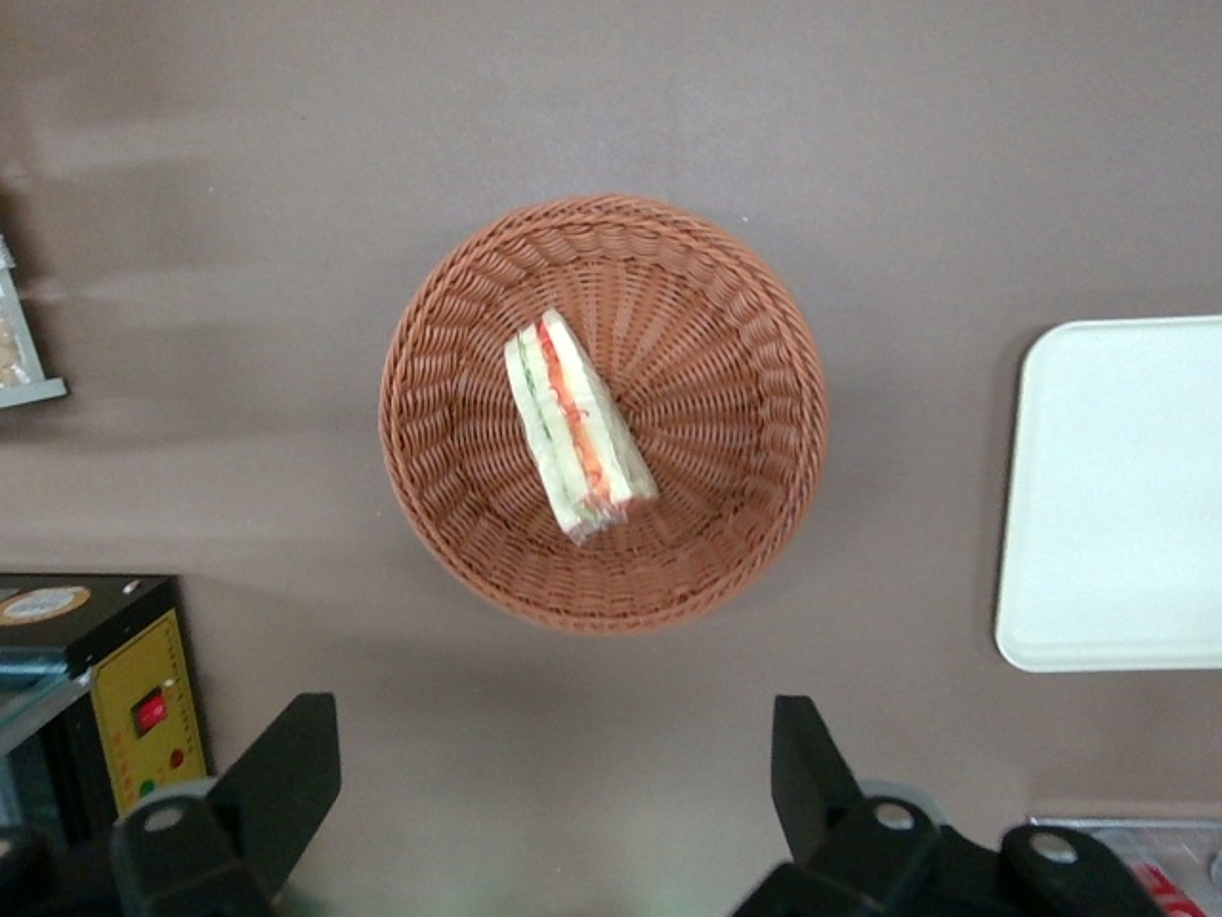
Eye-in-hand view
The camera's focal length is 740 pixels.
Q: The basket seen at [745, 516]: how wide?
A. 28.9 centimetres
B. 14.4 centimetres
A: A.
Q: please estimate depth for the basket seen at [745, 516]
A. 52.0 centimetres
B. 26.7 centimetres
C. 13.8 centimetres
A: A.
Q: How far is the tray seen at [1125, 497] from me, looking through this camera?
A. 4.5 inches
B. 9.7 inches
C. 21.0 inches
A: C.
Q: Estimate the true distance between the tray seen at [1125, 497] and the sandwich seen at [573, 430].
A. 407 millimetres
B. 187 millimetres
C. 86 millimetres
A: A.
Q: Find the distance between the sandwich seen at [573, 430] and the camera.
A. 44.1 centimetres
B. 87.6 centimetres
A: A.
